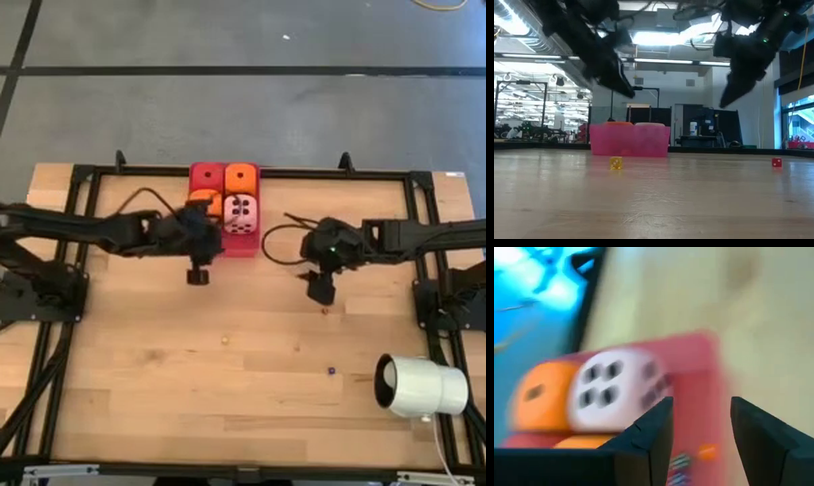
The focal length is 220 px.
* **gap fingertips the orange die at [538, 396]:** 20.2 centimeters
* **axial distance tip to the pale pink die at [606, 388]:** 8.2 centimeters
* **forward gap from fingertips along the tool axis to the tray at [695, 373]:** 14.7 centimeters
